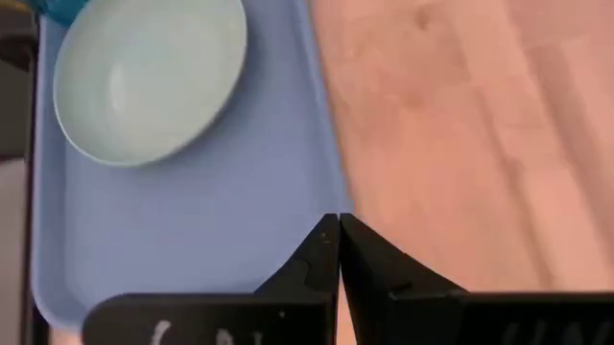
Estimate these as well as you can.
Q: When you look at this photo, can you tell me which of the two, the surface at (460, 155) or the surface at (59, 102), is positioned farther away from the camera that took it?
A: The surface at (59, 102)
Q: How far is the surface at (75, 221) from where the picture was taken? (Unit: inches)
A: Roughly 13.8 inches
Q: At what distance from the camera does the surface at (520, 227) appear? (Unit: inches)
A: Roughly 9.1 inches
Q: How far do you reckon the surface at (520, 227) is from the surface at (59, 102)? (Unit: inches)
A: Roughly 18.0 inches
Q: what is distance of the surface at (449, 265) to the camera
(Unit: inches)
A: Roughly 9.4 inches
